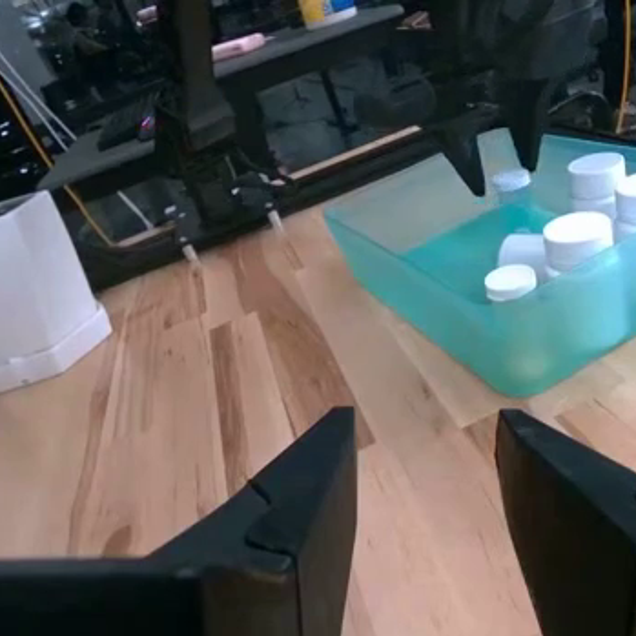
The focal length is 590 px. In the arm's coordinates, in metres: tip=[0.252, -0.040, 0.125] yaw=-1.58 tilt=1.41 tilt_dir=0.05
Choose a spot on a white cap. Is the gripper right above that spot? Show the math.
White cap: at (596, 172)
Spot straight below the gripper: below the picture
Error right in the picture ≈ 0.108 m
Error up in the picture ≈ 0.288 m
Picture right, in the arm's axes = (cos(yaw), sin(yaw)) = (cos(-1.58), sin(-1.58)) = (-0.009, -1.000)
Picture up, in the arm's axes = (-sin(yaw), cos(yaw)) = (1.000, -0.009)
Move = error right · picture right + error up · picture up = 0.108 · (-0.009, -1.000) + 0.288 · (1.000, -0.009) = (0.287, -0.111) m
Target = tip + move = (0.252, -0.040) + (0.287, -0.111) = (0.539, -0.151) m
Distance to move = √(0.287² + (-0.111)²) = 0.308 m
Lined up (within 0.02 m)? 0.308 ≥ 0.02, so no
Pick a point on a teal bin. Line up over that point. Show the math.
Teal bin: at (418, 234)
Spot straight below the gripper: below the picture
Error right in the picture ≈ -0.019 m
Error up in the picture ≈ 0.425 m
Picture right, in the arm's axes = (cos(yaw), sin(yaw)) = (cos(-1.58), sin(-1.58)) = (-0.009, -1.000)
Picture up, in the arm's axes = (-sin(yaw), cos(yaw)) = (1.000, -0.009)
Move = error right · picture right + error up · picture up = -0.019 · (-0.009, -1.000) + 0.425 · (1.000, -0.009) = (0.425, 0.015) m
Target = tip + move = (0.252, -0.040) + (0.425, 0.015) = (0.677, -0.025) m
Distance to move = √(0.425² + 0.015²) = 0.425 m
Lined up before the move (within 0.02 m)? 0.425 ≥ 0.02, so no
